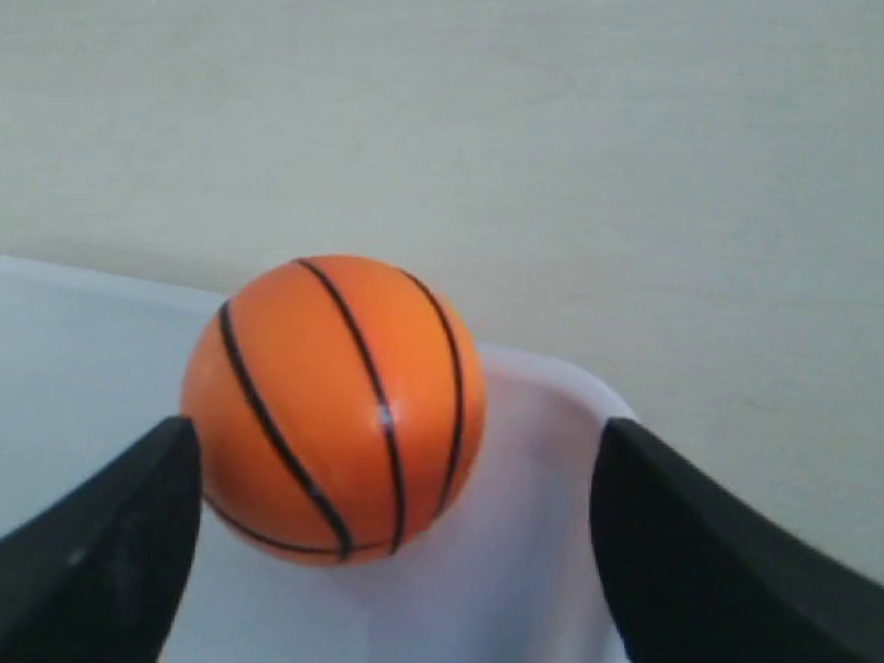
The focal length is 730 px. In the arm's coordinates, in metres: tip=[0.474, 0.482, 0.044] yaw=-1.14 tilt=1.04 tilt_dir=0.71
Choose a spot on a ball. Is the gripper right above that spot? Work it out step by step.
Ball: at (335, 394)
Going straight down, the gripper lands at: (400, 470)
Error right in the image: about -0.001 m
Error up in the image: about 0.004 m
Image right, in the arm's axes = (cos(yaw), sin(yaw)) = (cos(-1.14), sin(-1.14)) = (0.418, -0.909)
Image up, in the arm's axes = (-sin(yaw), cos(yaw)) = (0.909, 0.418)
Move = error right * image right + error up * image up = -0.001 * (0.418, -0.909) + 0.004 * (0.909, 0.418) = (0.003, 0.003) m
Goal = tip + move = (0.474, 0.482) + (0.003, 0.003) = (0.477, 0.485) m
Distance to move = sqrt(0.003^2 + 0.003^2) = 0.004 m
Lined up (within 0.02 m)? 0.004 < 0.02, so yes
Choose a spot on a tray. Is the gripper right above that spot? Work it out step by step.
Tray: at (55, 363)
Going straight down, the gripper lands at: (400, 470)
Error right in the image: about -0.136 m
Error up in the image: about 0.068 m
Image right, in the arm's axes = (cos(yaw), sin(yaw)) = (cos(-1.14), sin(-1.14)) = (0.418, -0.909)
Image up, in the arm's axes = (-sin(yaw), cos(yaw)) = (0.909, 0.418)
Move = error right * image right + error up * image up = -0.136 * (0.418, -0.909) + 0.068 * (0.909, 0.418) = (0.005, 0.152) m
Goal = tip + move = (0.474, 0.482) + (0.005, 0.152) = (0.479, 0.634) m
Distance to move = sqrt(0.005^2 + 0.152^2) = 0.152 m
Lined up (within 0.02 m)? 0.152 >= 0.02, so no
